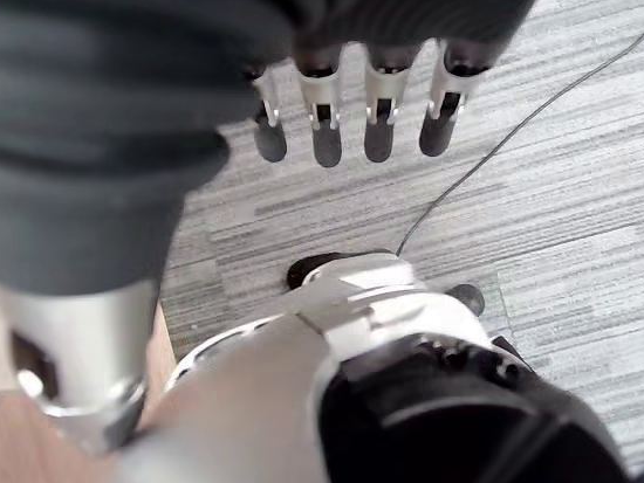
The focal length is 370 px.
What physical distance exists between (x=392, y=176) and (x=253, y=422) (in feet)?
1.843

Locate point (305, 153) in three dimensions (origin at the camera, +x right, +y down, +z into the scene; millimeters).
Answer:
(-28, -144, 617)

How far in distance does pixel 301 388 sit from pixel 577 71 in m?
0.714

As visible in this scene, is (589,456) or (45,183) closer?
(45,183)

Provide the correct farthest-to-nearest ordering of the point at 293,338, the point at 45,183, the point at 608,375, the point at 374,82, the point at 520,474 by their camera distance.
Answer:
the point at 608,375
the point at 374,82
the point at 293,338
the point at 520,474
the point at 45,183

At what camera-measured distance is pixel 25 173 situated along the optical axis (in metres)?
0.044

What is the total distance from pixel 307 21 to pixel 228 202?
0.580 m

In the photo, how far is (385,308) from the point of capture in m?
0.133

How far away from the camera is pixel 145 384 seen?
7.4 cm

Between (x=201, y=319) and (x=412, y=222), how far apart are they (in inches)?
15.37

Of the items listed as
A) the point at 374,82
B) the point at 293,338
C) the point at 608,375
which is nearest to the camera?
the point at 293,338

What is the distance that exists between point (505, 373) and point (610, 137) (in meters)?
0.662

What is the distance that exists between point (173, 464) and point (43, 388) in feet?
0.106

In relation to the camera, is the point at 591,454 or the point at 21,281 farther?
the point at 591,454

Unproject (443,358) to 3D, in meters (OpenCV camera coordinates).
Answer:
(0.036, 0.035, 0.110)

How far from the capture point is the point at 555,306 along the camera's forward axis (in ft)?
1.954

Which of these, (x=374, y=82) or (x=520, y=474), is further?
(x=374, y=82)

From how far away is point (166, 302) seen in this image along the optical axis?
62.9cm

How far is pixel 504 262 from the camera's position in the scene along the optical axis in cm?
60.1

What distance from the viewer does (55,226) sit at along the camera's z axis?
4.9 cm

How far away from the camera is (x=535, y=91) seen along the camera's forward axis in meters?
0.604

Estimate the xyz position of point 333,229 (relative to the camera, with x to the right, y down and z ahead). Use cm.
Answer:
(1.8, -1.9, 61.3)

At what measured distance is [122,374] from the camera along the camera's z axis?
0.220 ft
